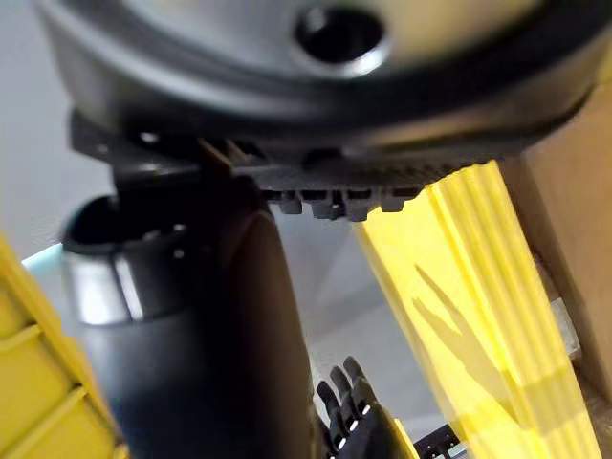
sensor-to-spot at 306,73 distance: 4.8 centimeters
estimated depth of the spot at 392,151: 6.0 centimeters
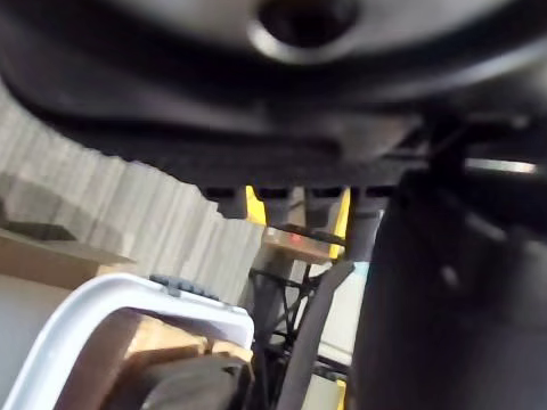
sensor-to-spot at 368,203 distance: 10.1 centimeters
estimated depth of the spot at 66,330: 28.1 centimeters
